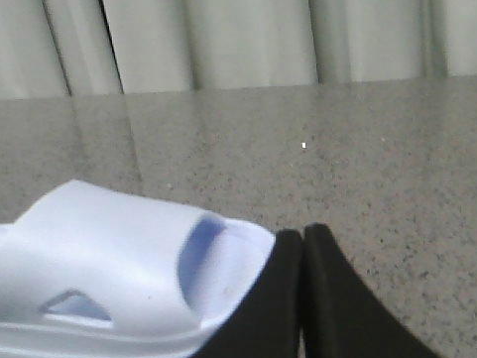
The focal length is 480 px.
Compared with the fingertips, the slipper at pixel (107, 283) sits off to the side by 0.087 m to the left.
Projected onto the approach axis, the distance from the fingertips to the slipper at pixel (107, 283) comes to 0.083 m.
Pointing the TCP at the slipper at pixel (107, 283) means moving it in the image down.
